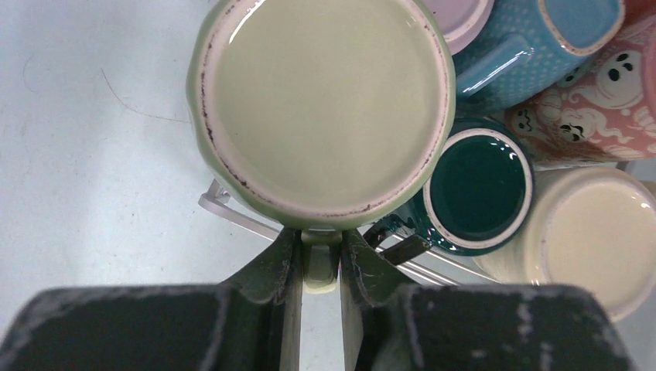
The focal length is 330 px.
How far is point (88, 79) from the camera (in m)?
0.274
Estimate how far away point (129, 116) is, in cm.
28.0
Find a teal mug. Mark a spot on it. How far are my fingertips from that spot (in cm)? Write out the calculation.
Where the fingertips would meet: at (326, 226), depth: about 14.9 cm
Teal mug: at (463, 216), depth: about 18.9 cm
Forward = object depth - fingertip depth = 18.9 - 14.9 = 4.0 cm
Right of the fingertips: about 7.8 cm
Down from the fingertips: about -0.1 cm
Total distance = sqrt(forward^2 + right^2 + down^2) = sqrt(4.0^2 + 7.8^2 + (-0.1)^2) = 8.8 cm
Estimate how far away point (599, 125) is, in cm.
20.7
